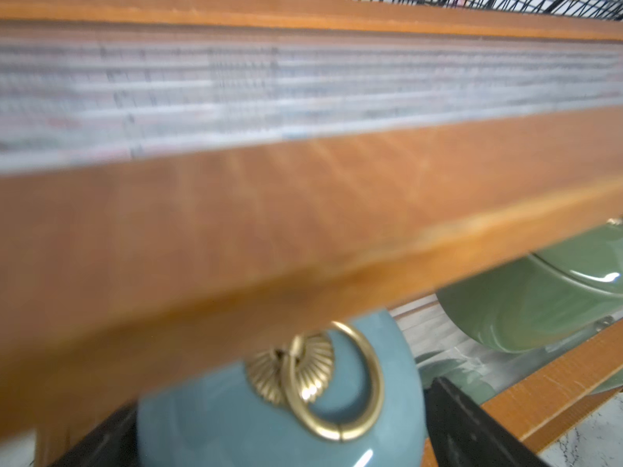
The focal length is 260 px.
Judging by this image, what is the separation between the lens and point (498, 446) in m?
0.065

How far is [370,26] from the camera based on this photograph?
0.285ft

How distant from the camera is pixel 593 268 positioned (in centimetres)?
12.1

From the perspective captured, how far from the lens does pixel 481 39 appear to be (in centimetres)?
10.7

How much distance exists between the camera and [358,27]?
0.086m

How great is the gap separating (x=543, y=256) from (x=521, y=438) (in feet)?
0.297

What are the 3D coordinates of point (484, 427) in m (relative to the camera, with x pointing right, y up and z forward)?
(0.045, -0.048, 0.070)

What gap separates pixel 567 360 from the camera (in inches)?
6.83

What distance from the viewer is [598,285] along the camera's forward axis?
0.120 meters

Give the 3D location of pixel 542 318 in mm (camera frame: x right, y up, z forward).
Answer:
(116, -40, 138)

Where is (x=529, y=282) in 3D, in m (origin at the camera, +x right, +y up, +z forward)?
(0.105, -0.022, 0.132)

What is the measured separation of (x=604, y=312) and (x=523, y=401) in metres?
0.061

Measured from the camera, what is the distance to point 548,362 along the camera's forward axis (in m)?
0.172

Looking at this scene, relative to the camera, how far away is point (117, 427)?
0.064 metres
